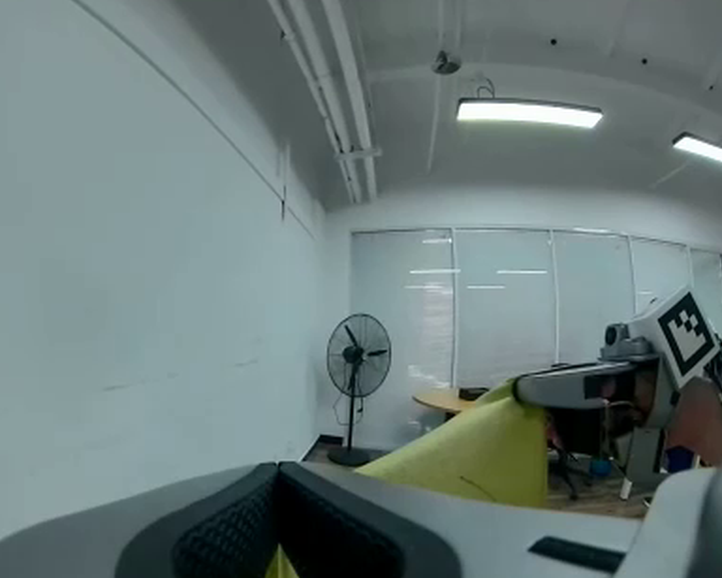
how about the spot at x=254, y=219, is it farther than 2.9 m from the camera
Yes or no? no
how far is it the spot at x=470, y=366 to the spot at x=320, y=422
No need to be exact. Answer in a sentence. Taking depth into account, the spot at x=470, y=366 and the spot at x=320, y=422 are 1.6 m apart.
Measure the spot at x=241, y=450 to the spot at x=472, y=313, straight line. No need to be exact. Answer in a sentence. The distance from the spot at x=241, y=450 to the spot at x=472, y=313 is 2.5 m.
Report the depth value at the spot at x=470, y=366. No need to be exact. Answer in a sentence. The spot at x=470, y=366 has a depth from the camera of 2.9 m.
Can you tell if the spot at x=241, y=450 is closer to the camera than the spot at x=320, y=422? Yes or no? yes
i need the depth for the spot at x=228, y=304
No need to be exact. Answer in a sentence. The estimated depth of the spot at x=228, y=304 from the camera is 1.1 m.
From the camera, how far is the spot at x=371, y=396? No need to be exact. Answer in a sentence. Looking through the camera, the spot at x=371, y=396 is about 2.8 m away.
